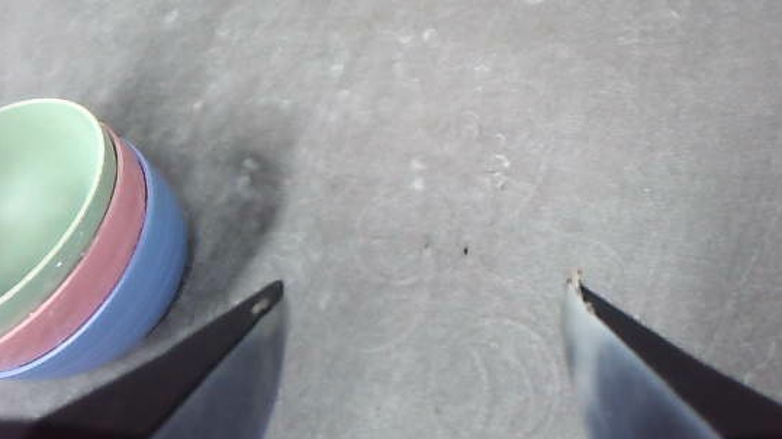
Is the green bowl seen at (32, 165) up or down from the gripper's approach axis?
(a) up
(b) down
b
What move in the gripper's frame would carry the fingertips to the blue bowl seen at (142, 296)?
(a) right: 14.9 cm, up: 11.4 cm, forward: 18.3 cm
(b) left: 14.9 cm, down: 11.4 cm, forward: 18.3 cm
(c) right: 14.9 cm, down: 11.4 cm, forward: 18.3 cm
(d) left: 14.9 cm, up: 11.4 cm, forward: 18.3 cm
b
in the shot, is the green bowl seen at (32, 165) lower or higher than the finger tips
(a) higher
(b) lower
a
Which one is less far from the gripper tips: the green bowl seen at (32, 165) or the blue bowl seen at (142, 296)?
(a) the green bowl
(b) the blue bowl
b
